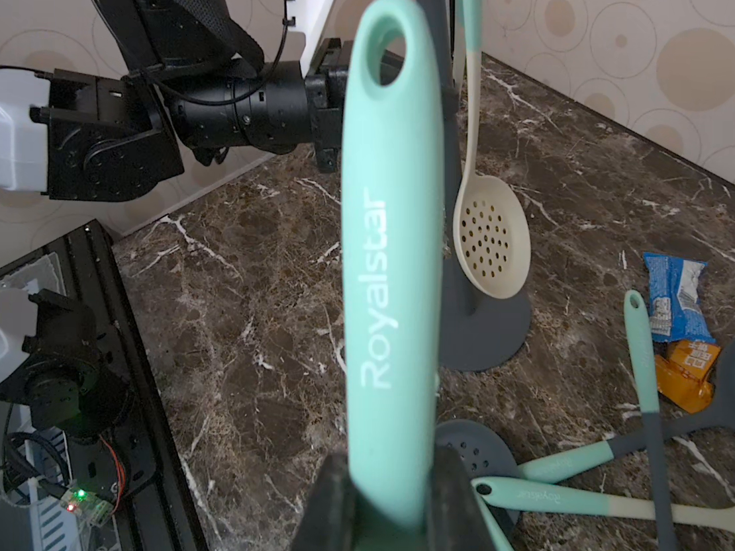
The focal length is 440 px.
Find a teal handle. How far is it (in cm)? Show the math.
Pixel: (391, 130)
Opposite edges: (344, 303), (440, 303)
Apparent span = 440 - 344 = 96 px
True span: about 1.8 cm
Distance = focal length * true span / apparent span = 440 * 1.8 / 96 = 8.2 cm
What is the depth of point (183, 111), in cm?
31.3
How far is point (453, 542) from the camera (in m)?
0.067
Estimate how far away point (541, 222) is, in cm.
58.1
